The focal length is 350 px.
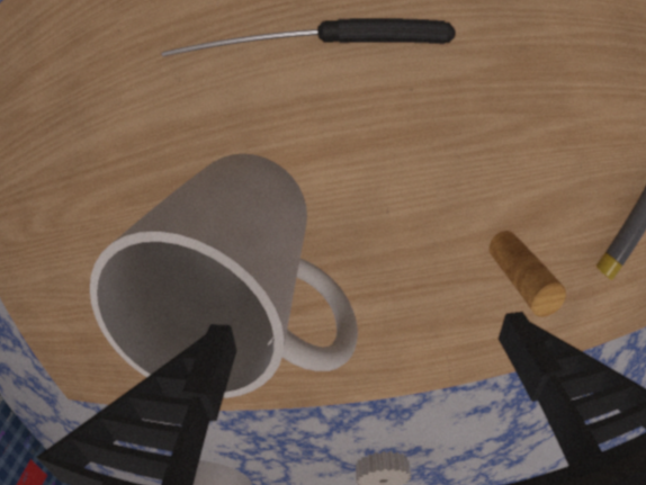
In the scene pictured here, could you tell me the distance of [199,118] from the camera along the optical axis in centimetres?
17.2

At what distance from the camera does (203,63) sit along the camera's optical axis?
15.8 centimetres

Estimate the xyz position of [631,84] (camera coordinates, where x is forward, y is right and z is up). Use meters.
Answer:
(0.145, 0.195, 0.099)

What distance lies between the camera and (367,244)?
0.201 metres

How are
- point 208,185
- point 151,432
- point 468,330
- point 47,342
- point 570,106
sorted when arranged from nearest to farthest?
point 151,432, point 208,185, point 570,106, point 468,330, point 47,342

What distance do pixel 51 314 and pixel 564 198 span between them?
15.98 inches

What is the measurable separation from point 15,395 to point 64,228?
1.178 ft

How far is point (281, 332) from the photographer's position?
0.342ft

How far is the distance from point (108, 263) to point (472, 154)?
17.7 centimetres

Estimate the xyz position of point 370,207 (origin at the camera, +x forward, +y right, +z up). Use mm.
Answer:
(191, 26, 19)

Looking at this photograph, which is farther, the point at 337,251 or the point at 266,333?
the point at 337,251

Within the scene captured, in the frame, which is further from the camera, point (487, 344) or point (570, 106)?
point (487, 344)

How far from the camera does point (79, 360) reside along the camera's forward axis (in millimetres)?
266

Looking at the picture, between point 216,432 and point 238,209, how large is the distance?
11.02 inches

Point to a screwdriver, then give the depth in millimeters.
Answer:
(353, 33), 141 millimeters

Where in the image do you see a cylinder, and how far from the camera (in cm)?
(528, 274), 15.4 cm

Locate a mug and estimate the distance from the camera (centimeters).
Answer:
(200, 292), 17.2 centimeters

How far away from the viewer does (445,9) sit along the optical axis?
142 millimetres

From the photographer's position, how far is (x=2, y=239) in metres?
0.211

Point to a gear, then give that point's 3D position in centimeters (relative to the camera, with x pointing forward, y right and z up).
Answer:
[383,470], at (28.7, 5.7, -22.1)

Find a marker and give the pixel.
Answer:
(644, 207)

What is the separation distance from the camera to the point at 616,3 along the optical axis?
124 mm
